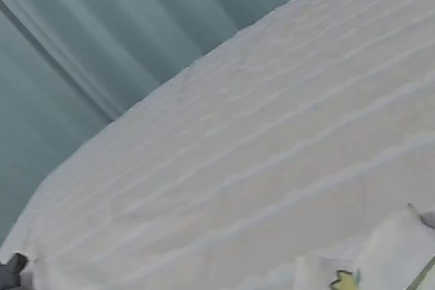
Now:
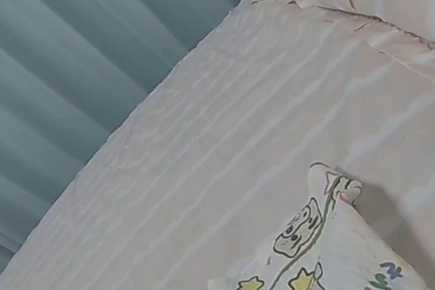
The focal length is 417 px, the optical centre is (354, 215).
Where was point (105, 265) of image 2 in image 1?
[193, 171]
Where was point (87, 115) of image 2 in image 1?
[220, 5]
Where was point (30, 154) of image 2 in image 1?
[154, 29]
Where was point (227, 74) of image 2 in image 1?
[387, 1]
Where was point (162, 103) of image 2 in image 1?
[303, 13]
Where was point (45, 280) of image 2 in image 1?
[130, 161]
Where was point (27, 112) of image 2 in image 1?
out of view
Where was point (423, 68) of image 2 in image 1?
out of view
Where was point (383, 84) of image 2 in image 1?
out of view
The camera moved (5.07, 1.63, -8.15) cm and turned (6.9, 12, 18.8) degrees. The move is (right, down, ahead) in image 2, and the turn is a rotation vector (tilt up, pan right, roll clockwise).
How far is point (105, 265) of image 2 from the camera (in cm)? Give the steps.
Same point in image 1: (193, 171)
Lens distortion: too large to triangulate
Estimated depth ≈ 52.8 cm
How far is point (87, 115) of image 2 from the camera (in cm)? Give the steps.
Same point in image 1: (220, 5)
Lens distortion: too large to triangulate
Estimated depth ≈ 122.3 cm
